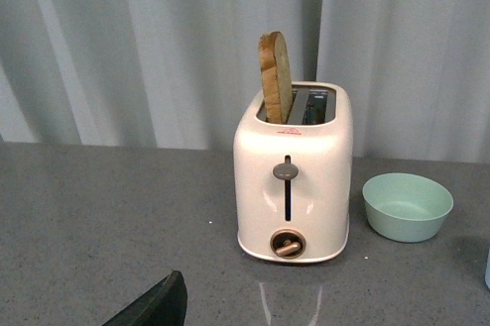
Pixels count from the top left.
Prompt: Hey, how wide's the mint-green bowl @ (408, 206) (cm)? Return JSON.
Response: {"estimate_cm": 11.4}

Prompt: Teleop here, how wide is the toaster @ (293, 164) so I can set the jaws (cm)? Return JSON.
Response: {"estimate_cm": 12.3}

Prompt: Where along the depth axis is the toast slice @ (273, 51), counting from the camera (cm)? Return JSON.
Response: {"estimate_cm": 42.3}

